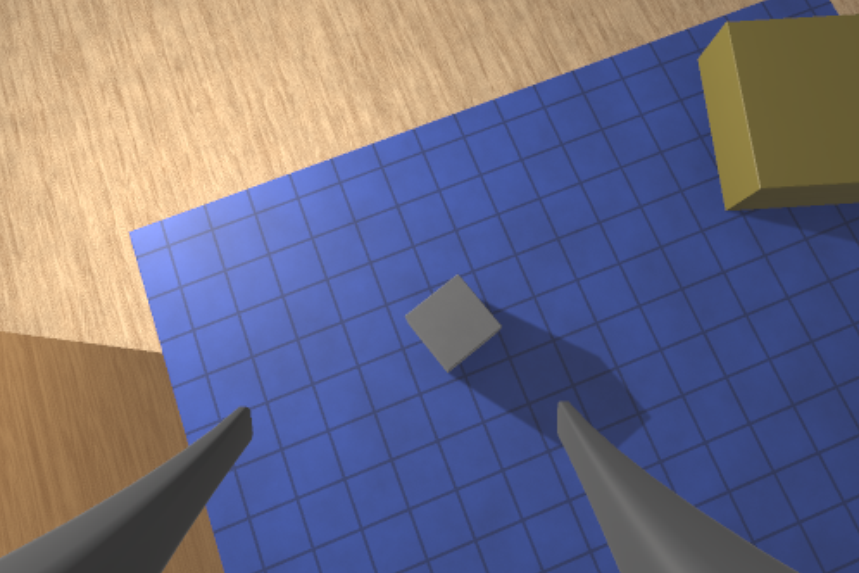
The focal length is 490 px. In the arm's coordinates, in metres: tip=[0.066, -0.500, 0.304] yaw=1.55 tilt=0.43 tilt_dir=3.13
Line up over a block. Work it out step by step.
Block: at (452, 323)
Spot straight below the gripper: (432, 398)
Gap right in the image: about 0.020 m
Gap up in the image: about 0.061 m
Image right, in the arm's axes = (cos(yaw), sin(yaw)) = (cos(1.55), sin(1.55)) = (0.021, 1.000)
Image up, in the arm's axes = (-sin(yaw), cos(yaw)) = (-1.000, 0.021)
Move = gap right * image right + gap up * image up = 0.020 * (0.021, 1.000) + 0.061 * (-1.000, 0.021) = (-0.061, 0.021) m
Goal = tip + move = (0.066, -0.500) + (-0.061, 0.021) = (0.005, -0.479) m
Distance to move = sqrt((-0.061)^2 + 0.021^2) = 0.065 m
Lined up already (within 0.02 m)? 0.065 >= 0.02, so no
